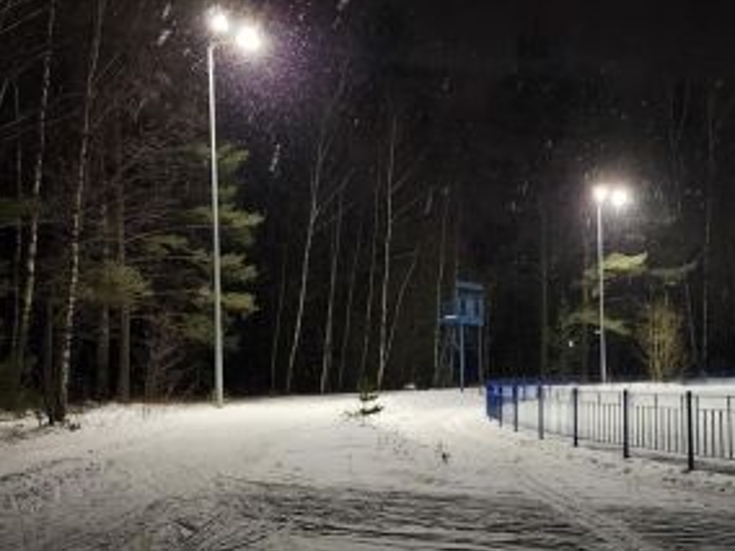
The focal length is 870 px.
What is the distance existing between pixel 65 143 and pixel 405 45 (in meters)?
20.5

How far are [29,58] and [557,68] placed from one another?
1349 inches

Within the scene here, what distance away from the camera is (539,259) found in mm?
47151

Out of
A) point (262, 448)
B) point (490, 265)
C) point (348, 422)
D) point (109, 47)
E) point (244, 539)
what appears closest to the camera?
point (244, 539)

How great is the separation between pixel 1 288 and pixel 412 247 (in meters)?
27.4

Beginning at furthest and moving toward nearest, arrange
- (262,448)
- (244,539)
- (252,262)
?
(252,262), (262,448), (244,539)

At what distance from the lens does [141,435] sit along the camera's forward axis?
16.5 meters

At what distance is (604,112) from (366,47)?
14851 millimetres

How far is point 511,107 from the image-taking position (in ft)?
156

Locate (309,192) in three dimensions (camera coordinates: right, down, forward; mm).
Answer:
(-2336, -3574, 40022)

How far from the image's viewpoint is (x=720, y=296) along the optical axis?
4799cm

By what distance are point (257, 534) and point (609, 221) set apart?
39.9 m

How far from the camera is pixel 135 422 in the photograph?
19.3m

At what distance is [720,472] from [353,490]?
498 centimetres

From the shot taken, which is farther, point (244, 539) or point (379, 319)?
point (379, 319)

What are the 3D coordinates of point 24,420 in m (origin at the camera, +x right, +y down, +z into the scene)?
(-7.00, 3.11, 19.98)

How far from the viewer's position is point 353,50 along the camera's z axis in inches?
1519

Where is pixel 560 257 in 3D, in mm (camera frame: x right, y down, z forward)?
(10390, -1017, 46157)

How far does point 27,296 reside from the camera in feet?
67.1

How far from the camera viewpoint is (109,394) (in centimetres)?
3126

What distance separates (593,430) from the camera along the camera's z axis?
17.3 metres

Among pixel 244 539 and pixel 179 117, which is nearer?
pixel 244 539

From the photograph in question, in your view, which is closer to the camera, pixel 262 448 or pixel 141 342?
pixel 262 448
